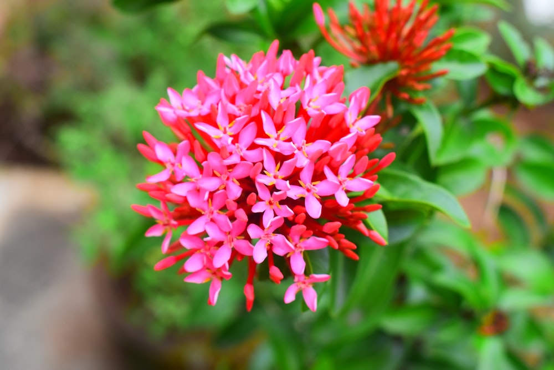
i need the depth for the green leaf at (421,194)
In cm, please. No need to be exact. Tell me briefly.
27 cm or so.
